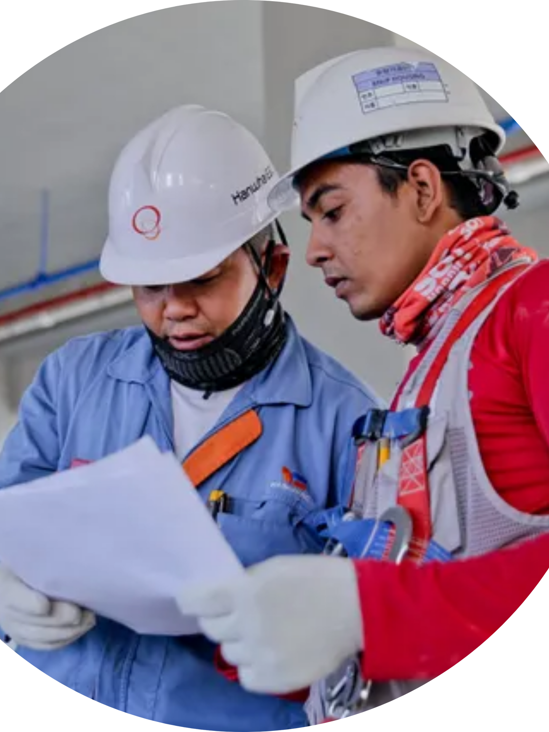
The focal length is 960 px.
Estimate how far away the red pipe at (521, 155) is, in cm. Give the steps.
Edges: (500, 162), (540, 149)
Actual size ≈ 10.3 cm
Apparent size = √((540 - 500)² + (162 - 149)²) = 42 px
Depth = focal length · actual size / apparent size = 960 · 10.3 / 42 = 235.4 cm
